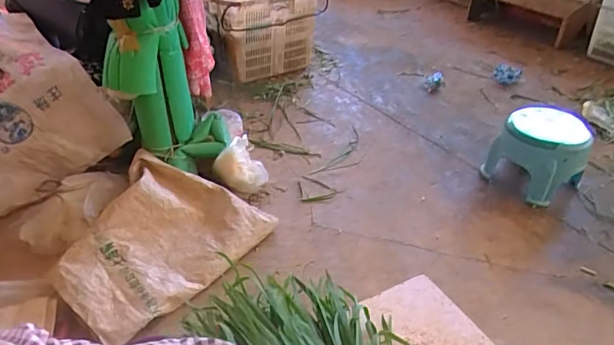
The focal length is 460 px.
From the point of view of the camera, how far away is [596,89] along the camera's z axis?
2224 mm

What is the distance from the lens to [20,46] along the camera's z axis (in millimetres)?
1224

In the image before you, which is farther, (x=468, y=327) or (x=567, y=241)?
(x=567, y=241)

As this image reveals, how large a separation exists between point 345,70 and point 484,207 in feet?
4.397

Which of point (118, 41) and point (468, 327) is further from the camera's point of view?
point (118, 41)

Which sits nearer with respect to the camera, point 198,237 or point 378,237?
point 198,237

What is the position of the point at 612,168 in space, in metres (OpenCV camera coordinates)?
(1.069, -0.012, 1.603)

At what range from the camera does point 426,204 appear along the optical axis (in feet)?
4.640

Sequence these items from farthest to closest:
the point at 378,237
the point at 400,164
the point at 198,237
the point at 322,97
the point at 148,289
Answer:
the point at 322,97
the point at 400,164
the point at 378,237
the point at 198,237
the point at 148,289

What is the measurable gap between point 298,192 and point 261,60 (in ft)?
3.129

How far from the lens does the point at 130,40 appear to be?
1.087m

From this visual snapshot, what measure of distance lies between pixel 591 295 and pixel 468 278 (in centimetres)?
28.1

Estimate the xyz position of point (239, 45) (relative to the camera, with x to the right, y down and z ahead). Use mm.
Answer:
(-301, -563, 2027)

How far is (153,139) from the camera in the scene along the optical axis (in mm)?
1311

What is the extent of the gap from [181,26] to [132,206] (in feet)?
1.544

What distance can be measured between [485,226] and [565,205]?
31.4 centimetres

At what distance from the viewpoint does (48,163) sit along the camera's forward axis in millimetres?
1286

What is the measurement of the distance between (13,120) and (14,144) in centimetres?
7.0

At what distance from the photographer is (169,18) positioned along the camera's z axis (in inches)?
44.41

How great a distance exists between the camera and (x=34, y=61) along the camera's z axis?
47.62 inches

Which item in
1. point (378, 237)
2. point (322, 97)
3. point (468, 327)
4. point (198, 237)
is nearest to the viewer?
point (468, 327)

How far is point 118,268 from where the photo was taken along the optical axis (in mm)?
1031

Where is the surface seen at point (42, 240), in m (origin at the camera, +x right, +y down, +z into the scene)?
(-0.641, 0.164, 1.108)
